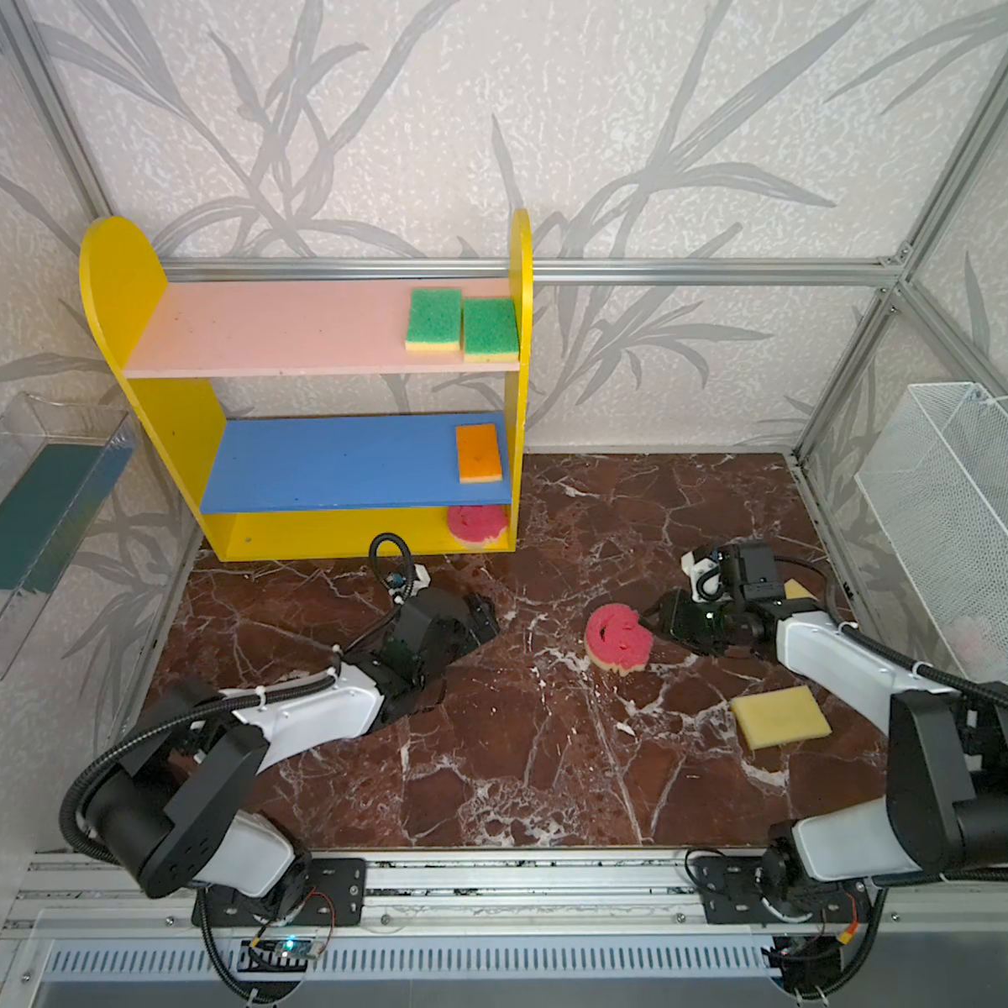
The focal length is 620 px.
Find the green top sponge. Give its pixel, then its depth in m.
(433, 324), 0.790 m
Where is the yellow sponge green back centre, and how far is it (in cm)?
(490, 327), 78.7 cm
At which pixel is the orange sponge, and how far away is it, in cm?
(478, 444), 103.1 cm
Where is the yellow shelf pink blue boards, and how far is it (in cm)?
(261, 489), 98.0 cm
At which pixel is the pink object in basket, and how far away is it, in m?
(981, 645), 0.732 m
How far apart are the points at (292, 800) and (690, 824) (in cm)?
52.5
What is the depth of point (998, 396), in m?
0.787
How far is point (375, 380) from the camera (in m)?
1.152
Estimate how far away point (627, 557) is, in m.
1.084
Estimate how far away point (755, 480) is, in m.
1.200
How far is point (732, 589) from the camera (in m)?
0.762
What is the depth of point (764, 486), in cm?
118.8
